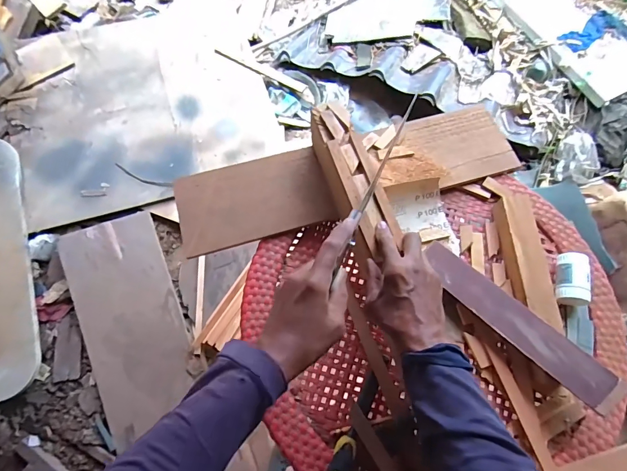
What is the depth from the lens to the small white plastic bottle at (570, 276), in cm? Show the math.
Edge pixels: (573, 252), (573, 306)
Physical size across the line of sight ≈ 8.6 cm
Size in pixels = 306 − 252 = 54 px
Focal length ≈ 380 px
Depth = focal length × physical size ÷ size in pixels = 380 × 8.6 ÷ 54 = 60.5 cm
